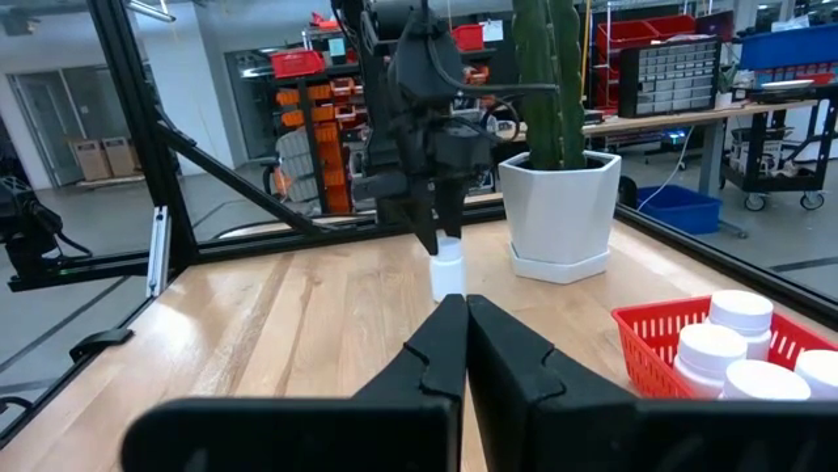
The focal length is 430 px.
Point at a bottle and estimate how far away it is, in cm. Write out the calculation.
Position in the image: (711, 345)
Opposite edges: (685, 382), (724, 328)
Span in pixels = sqrt((724 - 685)^2 + (382 - 328)^2) = 67 px
Actual span: about 4.3 cm
Depth = focal length * actual span / span in pixels = 430 * 4.3 / 67 = 27.6 cm
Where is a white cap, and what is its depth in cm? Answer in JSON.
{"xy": [757, 380], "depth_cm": 22.8}
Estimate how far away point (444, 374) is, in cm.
6.4
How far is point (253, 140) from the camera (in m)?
4.743
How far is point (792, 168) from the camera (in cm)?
288.4
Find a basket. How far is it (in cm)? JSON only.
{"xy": [650, 323], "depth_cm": 32.4}
